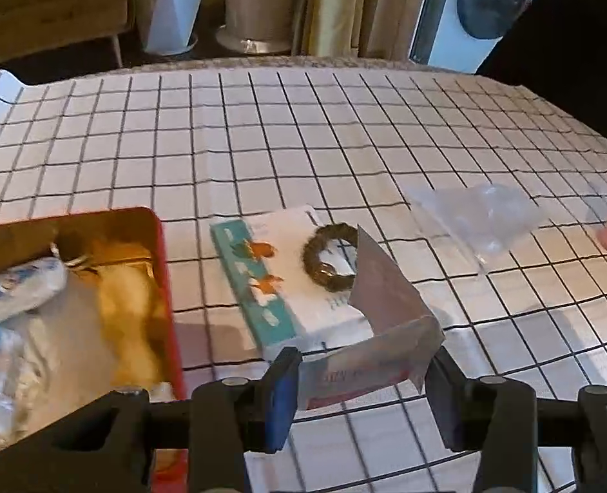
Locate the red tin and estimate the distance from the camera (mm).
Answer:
(162, 265), 284 mm

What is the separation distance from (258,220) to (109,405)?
0.287 meters

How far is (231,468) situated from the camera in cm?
7.0

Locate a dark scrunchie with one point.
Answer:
(329, 258)

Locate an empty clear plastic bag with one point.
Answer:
(477,214)

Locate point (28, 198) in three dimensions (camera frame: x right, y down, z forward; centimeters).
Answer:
(-25.8, -4.3, 39.6)

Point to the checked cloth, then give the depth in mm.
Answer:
[303,135], 508 mm

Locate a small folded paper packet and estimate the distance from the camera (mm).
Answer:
(368, 367), 134 mm

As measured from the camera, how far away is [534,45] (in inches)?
28.33

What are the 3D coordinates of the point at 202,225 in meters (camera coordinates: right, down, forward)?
(-0.084, -0.017, 0.395)

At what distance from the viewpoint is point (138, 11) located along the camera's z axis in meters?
1.554

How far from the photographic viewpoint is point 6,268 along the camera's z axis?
0.308 meters

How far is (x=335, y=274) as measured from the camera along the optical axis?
328 millimetres

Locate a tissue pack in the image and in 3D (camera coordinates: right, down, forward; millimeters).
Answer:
[277,283], at (-18, 25, 331)

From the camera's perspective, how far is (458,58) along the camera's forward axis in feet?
6.104

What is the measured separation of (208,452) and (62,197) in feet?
1.292

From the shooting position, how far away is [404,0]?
1545 mm

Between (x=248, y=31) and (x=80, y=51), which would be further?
(x=248, y=31)

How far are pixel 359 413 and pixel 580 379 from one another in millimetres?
178

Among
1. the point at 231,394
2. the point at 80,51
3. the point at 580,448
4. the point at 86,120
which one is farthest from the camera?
the point at 80,51

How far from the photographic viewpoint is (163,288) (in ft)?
0.896

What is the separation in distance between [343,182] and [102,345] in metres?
0.282

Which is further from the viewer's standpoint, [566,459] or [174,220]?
[174,220]
